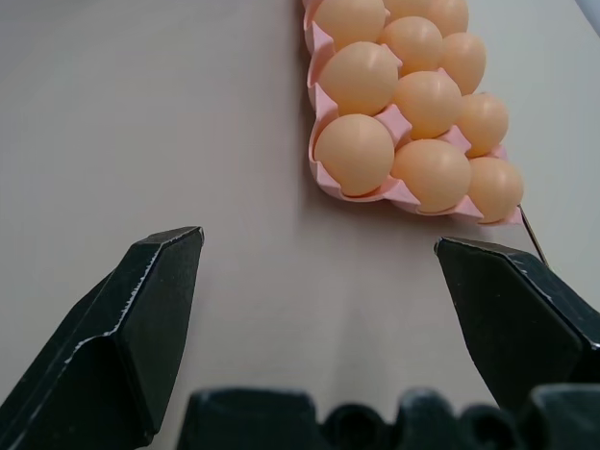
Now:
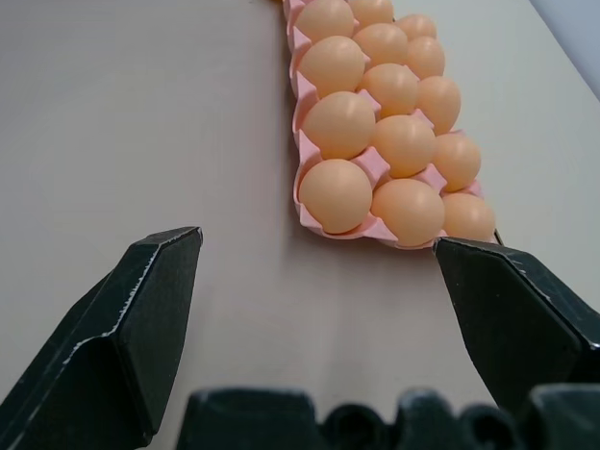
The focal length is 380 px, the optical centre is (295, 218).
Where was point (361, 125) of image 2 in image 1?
[382, 79]
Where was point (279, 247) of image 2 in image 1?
[292, 210]
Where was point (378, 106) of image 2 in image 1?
[399, 62]
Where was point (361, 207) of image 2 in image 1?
[381, 167]
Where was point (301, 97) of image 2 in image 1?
[317, 49]
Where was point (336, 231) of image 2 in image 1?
[354, 192]
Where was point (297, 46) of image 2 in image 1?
out of view
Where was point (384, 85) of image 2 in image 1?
[406, 38]
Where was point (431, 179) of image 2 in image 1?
[455, 141]
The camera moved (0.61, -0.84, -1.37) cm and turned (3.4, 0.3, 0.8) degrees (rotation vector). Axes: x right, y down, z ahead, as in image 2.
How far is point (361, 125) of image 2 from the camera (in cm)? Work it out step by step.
In image 1: (382, 79)
Lens distortion: small
Corrected for the turn = (382, 79) rotated by (-3.4, -0.3, -0.8) degrees = (376, 103)
Disparity in y = 103 - 125 = -22 px
Pixels from centre = 103 - 218 = -115 px
Depth = (focal length × move down - pixels from centre × move ahead) / disparity = (380 × (-0.84) - (-115) × (-1.37)) / (-22) = (-319.2 - 157.55) / (-22) = -476.75 / (-22) = 21.7 cm
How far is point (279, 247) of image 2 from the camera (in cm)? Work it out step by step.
In image 1: (292, 210)
Lens distortion: small
Corrected for the turn = (292, 210) rotated by (-3.4, -0.3, -0.8) degrees = (290, 233)
Disparity in y = 233 - 247 = -14 px
Pixels from centre = 233 - 218 = 15 px
Depth = (focal length × move down - pixels from centre × move ahead) / disparity = (380 × (-0.84) - 15 × (-1.37)) / (-14) = (-319.2 - (-20.55)) / (-14) = -298.65 / (-14) = 21.3 cm
